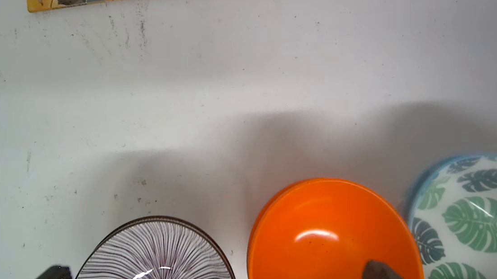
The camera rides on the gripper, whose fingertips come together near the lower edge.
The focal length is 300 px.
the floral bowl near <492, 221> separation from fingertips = 272 millimeters
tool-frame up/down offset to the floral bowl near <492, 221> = 101 millimeters down
